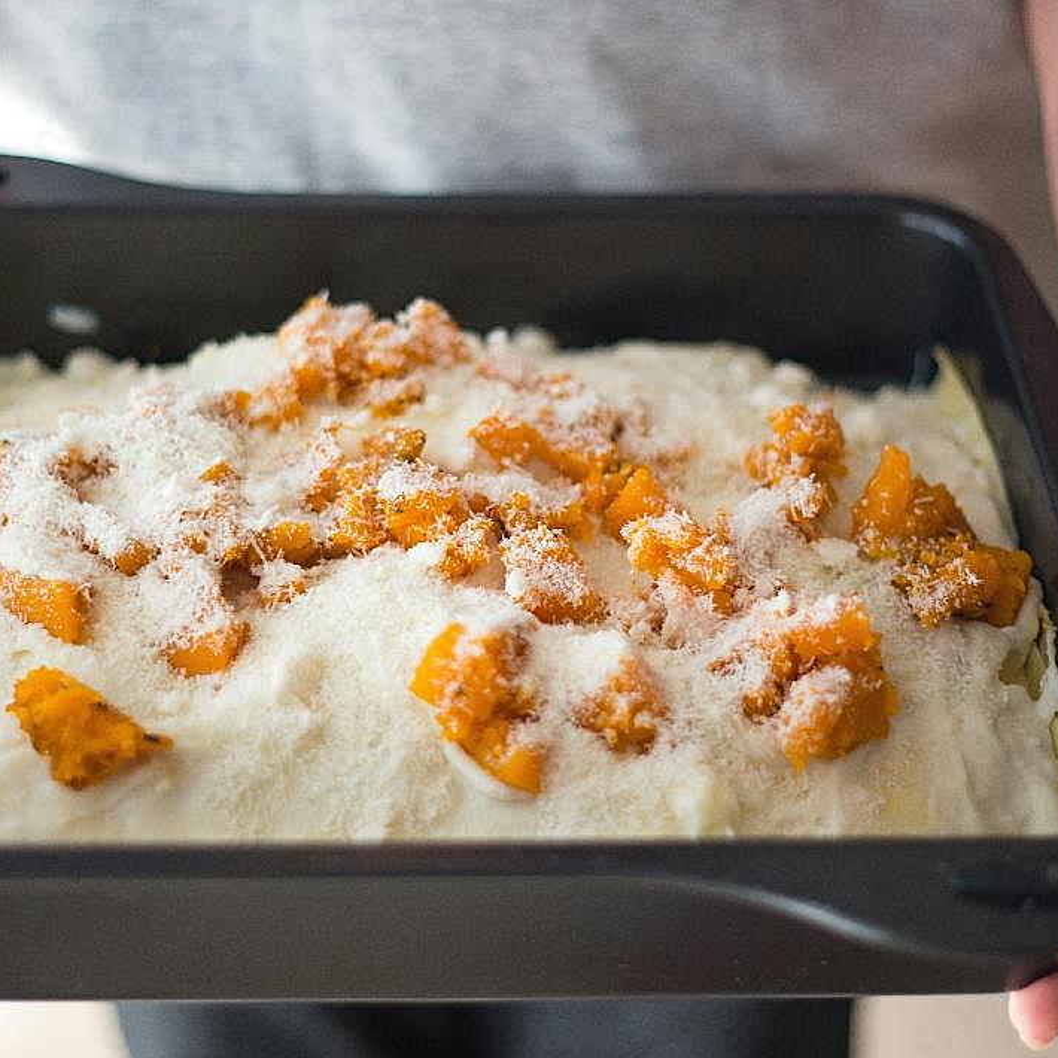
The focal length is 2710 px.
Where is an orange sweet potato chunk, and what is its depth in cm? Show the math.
Pixel: (935, 547)
Edges: (866, 485), (1014, 622)
Size in pixels = sqrt((1014 - 866)^2 + (622 - 485)^2) = 202 px
Physical size ≈ 5.0 cm
Distance = focal length * physical size / size in pixels = 2710 * 5.0 / 202 = 67.1 cm
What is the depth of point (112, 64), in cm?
80.1
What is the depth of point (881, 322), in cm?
77.5
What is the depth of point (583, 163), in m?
0.788
